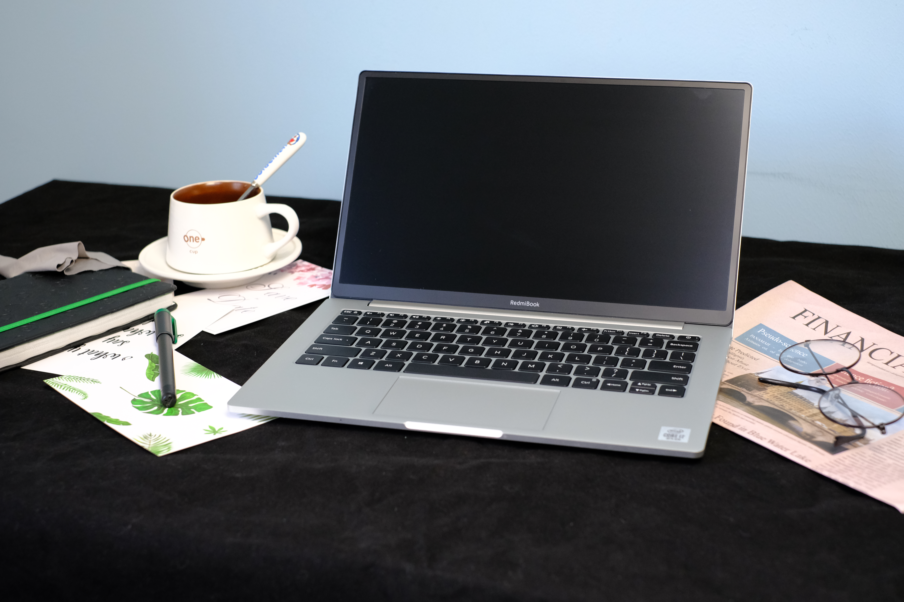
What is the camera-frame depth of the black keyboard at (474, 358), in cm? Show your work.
Edges: (319, 335), (692, 366)
Actual size across the line of sight: about 26.0 cm
Size in pixels = sqrt((692 - 319)^2 + (366 - 335)^2) = 374 px
Focal length: about 1330 px
Distance from the camera = focal length * actual size / size in pixels = 1330 * 26.0 / 374 = 92.5 cm
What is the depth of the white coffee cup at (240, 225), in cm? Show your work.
Edges: (168, 226), (299, 226)
Actual size across the line of sight: about 10.9 cm
Size in pixels = 299 - 168 = 131 px
Distance from the camera = focal length * actual size / size in pixels = 1330 * 10.9 / 131 = 110.7 cm
